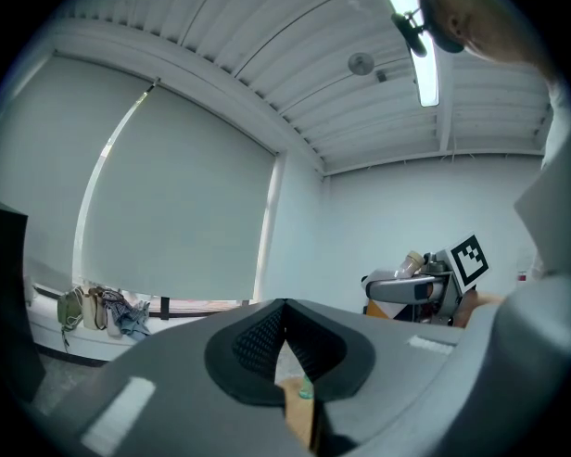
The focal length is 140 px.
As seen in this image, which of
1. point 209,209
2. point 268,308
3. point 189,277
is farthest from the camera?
point 209,209

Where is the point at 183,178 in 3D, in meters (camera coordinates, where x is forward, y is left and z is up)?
(1.045, 0.913, 0.450)

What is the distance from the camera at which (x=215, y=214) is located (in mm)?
1267

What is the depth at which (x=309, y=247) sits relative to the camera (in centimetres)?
206.2

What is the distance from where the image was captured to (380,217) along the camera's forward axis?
5.768 ft

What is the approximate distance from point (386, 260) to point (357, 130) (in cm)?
179.8

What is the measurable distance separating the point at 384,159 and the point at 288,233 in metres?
1.800

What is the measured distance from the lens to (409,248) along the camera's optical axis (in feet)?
4.668

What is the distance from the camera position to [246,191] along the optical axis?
152.4 cm

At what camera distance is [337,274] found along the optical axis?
6.368 ft

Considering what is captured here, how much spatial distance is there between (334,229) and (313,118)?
1646 mm

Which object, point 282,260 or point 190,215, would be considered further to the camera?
point 282,260

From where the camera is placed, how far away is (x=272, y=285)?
1516 mm

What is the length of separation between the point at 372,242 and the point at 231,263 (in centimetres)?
181.3

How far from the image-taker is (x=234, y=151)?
1.411 m

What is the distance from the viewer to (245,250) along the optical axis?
148.8 centimetres

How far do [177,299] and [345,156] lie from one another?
120.60 inches

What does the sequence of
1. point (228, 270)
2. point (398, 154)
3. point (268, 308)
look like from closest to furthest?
point (268, 308) → point (228, 270) → point (398, 154)

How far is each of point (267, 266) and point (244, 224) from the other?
1.722 feet

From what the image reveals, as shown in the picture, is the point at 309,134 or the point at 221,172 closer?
the point at 221,172

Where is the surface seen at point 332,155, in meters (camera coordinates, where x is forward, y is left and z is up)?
(2.179, -0.804, 1.260)

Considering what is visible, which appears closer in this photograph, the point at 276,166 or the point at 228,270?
the point at 228,270

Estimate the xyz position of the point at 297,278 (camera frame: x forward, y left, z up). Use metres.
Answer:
(1.838, -0.159, -0.684)
